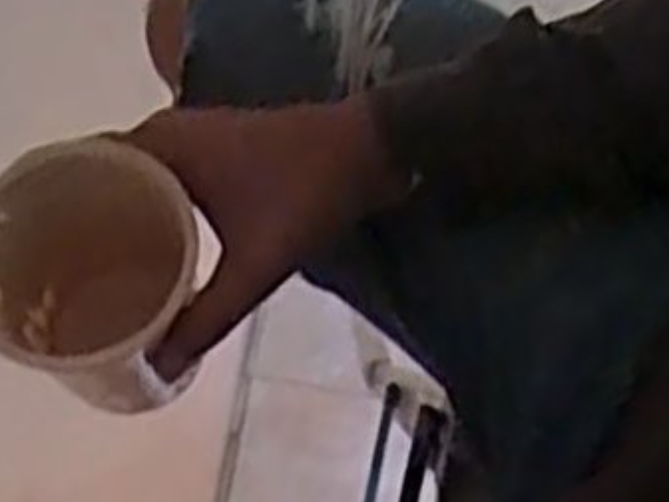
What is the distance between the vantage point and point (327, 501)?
250.5 cm

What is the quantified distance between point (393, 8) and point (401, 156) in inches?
4.35

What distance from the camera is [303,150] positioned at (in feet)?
1.820

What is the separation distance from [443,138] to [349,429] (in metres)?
2.006

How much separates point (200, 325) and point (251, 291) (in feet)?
0.078

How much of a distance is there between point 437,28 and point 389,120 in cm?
8.0

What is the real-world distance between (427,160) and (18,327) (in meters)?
0.172

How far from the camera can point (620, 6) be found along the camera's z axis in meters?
0.548

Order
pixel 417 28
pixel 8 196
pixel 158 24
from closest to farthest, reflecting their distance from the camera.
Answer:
pixel 8 196 < pixel 417 28 < pixel 158 24

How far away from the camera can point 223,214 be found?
1.785 ft

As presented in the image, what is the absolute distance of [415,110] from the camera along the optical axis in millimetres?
558

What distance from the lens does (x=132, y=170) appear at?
20.92 inches

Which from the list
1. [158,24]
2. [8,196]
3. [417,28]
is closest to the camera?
[8,196]

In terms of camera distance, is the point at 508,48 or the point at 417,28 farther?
the point at 417,28

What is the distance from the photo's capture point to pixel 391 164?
556 millimetres

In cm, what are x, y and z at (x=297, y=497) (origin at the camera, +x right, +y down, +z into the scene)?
(-6.4, 43.2, 247.6)

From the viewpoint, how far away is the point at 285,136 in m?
0.556

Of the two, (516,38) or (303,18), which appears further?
(303,18)

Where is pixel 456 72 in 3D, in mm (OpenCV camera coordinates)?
(49, -71, 561)

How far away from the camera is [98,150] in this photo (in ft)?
1.739

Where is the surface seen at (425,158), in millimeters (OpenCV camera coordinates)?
(36, -37, 555)
